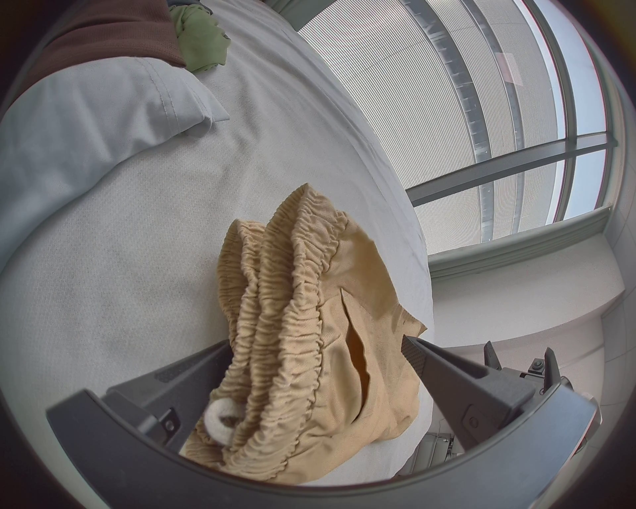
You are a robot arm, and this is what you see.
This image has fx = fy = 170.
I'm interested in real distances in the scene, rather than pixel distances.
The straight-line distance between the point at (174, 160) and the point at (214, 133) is 48 millimetres.
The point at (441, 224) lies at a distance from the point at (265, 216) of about 1629 millimetres.
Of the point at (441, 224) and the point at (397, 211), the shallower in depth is the point at (397, 211).
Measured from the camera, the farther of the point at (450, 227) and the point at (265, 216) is the point at (450, 227).
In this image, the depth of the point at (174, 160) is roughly 91 millimetres.
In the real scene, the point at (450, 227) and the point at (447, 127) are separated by 846 millimetres, point to point.
